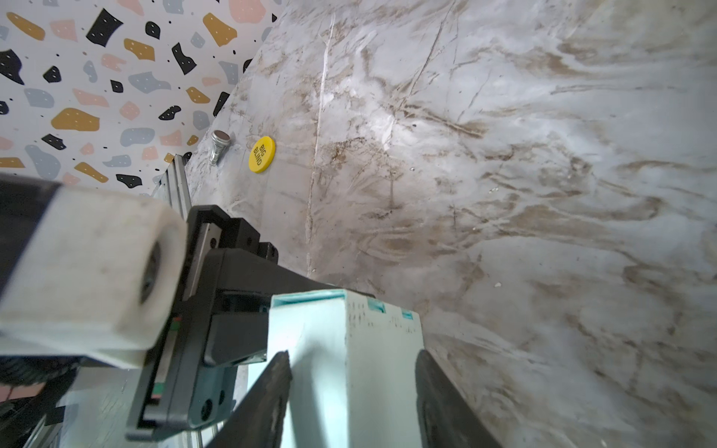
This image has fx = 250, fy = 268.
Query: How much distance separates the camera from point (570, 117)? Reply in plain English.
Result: Point (570, 117) sits about 157 mm away.
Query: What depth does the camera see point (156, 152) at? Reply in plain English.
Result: It's 535 mm away.
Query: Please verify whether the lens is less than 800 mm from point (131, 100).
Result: Yes
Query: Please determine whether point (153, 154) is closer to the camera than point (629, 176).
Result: No
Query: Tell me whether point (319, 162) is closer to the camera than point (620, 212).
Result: No
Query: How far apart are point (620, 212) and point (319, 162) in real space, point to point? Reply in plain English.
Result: Roughly 237 mm in a straight line.
